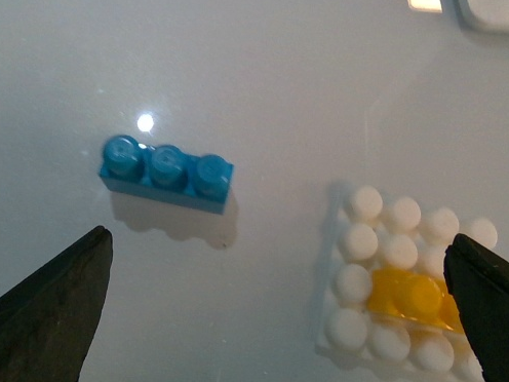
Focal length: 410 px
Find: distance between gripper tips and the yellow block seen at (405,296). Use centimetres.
20.5 centimetres
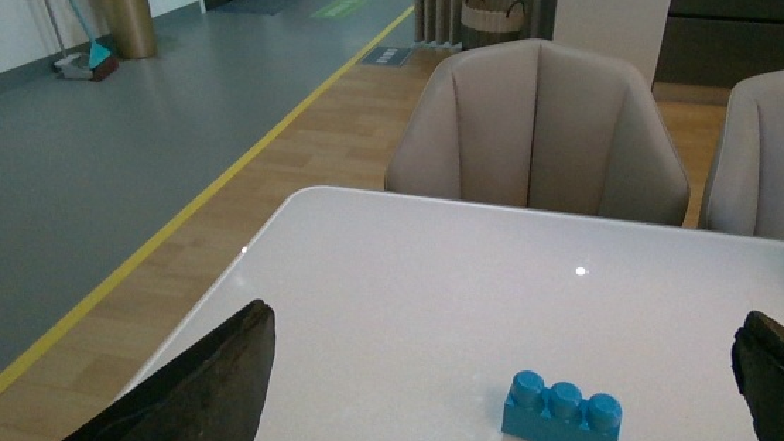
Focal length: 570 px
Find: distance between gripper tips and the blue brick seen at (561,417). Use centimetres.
38.6 centimetres
